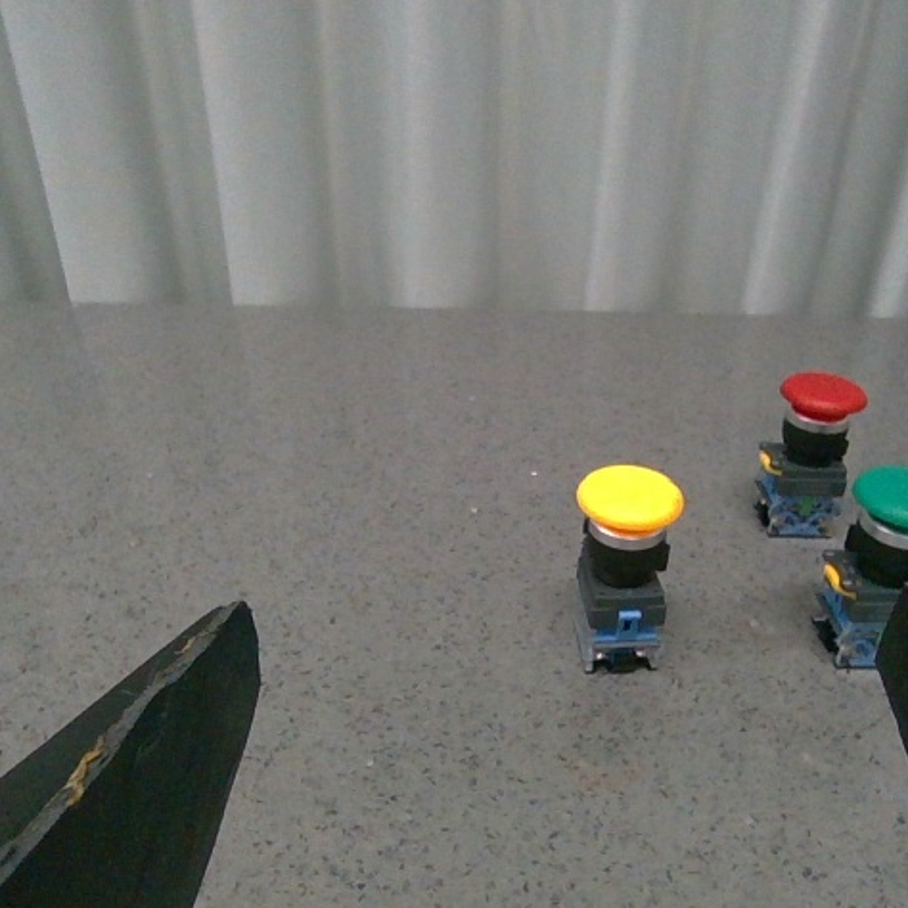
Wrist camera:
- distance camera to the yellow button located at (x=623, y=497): 10.8 inches
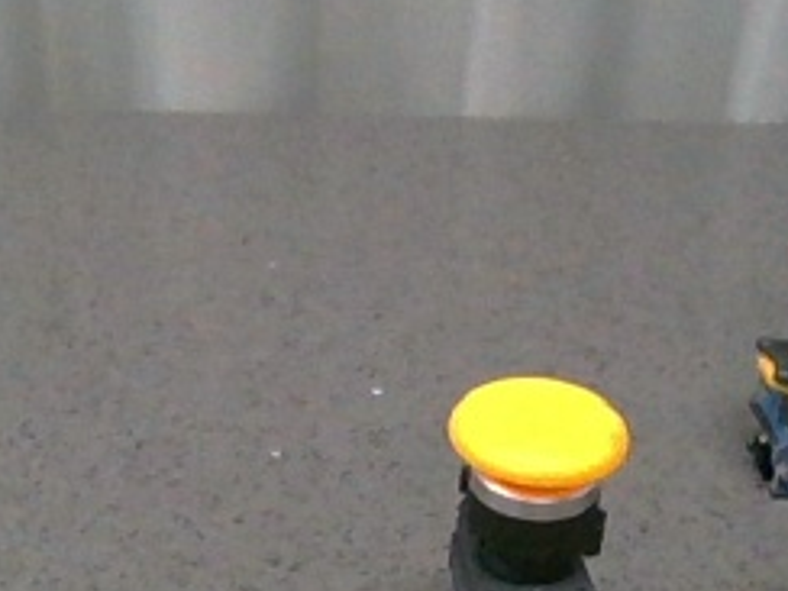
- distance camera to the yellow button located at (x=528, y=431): 10.8 inches
